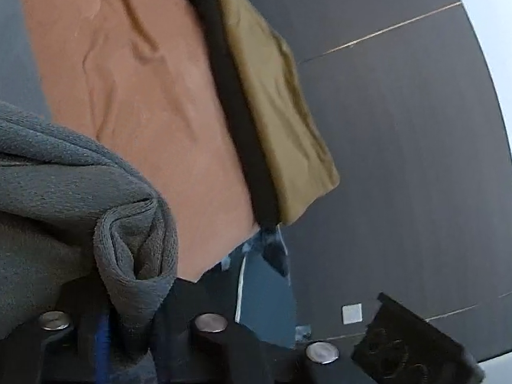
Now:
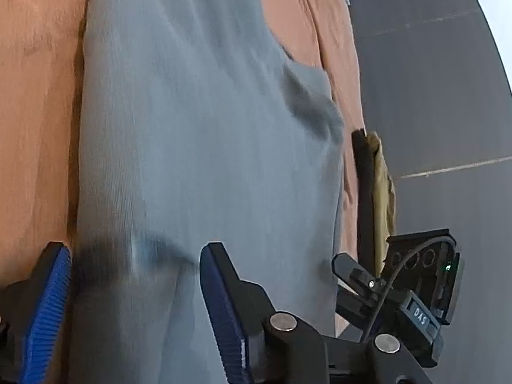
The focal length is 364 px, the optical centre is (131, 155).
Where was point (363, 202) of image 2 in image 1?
[216, 59]
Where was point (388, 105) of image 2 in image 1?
out of view
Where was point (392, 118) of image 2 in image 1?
out of view
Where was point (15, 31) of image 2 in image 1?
out of view
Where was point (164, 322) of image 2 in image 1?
out of view
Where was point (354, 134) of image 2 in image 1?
out of view
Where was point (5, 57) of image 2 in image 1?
out of view
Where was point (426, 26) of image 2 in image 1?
out of view
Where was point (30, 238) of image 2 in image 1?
out of view
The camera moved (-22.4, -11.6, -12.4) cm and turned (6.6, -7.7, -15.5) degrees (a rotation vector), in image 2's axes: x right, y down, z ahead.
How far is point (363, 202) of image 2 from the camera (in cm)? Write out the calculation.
Match in image 1: (216, 59)
Lens distortion: too large to triangulate
Depth ≈ 53.7 cm
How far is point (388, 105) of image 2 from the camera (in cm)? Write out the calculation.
Match in image 1: out of view, so can't triangulate
Depth ≈ 134.9 cm
